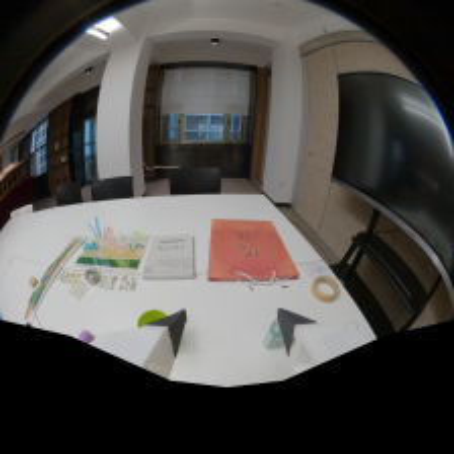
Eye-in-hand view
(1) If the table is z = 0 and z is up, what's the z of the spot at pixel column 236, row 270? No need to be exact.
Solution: 20 mm.
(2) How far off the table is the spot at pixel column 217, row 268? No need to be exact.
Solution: 19 mm.
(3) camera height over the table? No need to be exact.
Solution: 404 mm.
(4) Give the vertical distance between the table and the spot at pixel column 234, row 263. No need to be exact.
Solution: 20 mm.
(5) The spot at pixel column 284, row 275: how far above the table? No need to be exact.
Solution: 20 mm.
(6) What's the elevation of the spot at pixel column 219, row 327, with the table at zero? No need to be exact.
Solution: 0 mm.
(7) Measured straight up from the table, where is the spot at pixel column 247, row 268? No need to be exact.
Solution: 19 mm.
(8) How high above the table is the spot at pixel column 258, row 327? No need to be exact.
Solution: 0 mm.
